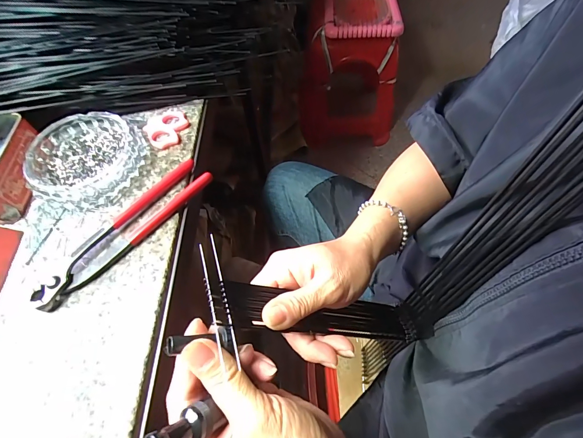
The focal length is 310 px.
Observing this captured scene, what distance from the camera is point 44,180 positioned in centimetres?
34.6

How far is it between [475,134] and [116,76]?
400 millimetres

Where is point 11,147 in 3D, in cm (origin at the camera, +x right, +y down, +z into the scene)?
(-32.2, -8.2, 36.1)

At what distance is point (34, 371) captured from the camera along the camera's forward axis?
0.264 metres

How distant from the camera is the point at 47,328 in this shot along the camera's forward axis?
0.925ft

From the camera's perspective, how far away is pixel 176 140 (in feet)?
1.263

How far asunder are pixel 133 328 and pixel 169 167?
0.597 feet

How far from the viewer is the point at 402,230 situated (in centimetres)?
29.2

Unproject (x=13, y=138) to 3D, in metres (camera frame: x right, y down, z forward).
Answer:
(-0.324, -0.094, 0.366)

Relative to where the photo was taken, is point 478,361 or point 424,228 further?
point 424,228

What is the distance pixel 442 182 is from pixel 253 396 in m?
0.254

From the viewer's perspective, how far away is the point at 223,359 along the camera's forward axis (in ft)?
0.569

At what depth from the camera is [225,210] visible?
1.154 meters

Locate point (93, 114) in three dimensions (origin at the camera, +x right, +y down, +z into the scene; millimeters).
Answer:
(-235, -124, 373)

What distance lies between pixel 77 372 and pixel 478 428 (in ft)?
0.954

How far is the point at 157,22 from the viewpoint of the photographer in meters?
0.387

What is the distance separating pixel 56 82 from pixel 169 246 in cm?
24.0

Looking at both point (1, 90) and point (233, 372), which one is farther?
point (1, 90)

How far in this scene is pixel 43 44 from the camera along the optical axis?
0.364 meters

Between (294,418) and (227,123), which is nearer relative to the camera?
(294,418)

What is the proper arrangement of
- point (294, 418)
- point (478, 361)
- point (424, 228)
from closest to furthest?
point (294, 418) → point (478, 361) → point (424, 228)

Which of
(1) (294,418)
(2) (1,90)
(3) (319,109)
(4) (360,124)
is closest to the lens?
(1) (294,418)

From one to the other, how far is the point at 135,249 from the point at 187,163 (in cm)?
11.0
